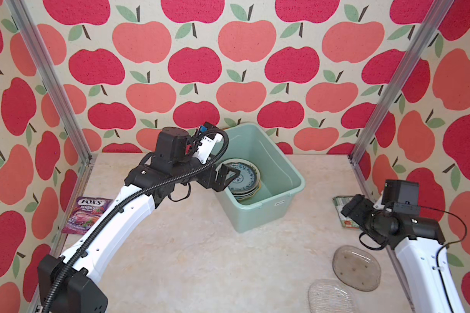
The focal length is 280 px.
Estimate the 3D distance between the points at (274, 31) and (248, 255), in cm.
73.1
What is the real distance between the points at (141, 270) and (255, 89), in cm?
75.0
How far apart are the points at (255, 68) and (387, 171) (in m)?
0.607
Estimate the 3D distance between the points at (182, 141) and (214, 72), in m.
0.515
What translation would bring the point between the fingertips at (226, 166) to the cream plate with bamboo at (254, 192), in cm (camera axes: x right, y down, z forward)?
12.8, 8.4, 32.2
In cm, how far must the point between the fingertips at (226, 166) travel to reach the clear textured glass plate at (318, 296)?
49.4
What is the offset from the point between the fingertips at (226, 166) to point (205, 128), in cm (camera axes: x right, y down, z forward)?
-5.6, -8.0, -10.8
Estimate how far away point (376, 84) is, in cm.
101.8
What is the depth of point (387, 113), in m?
1.060
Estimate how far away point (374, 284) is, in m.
0.871
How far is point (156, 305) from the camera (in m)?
0.841
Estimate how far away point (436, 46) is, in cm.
84.2
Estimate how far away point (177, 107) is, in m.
1.100
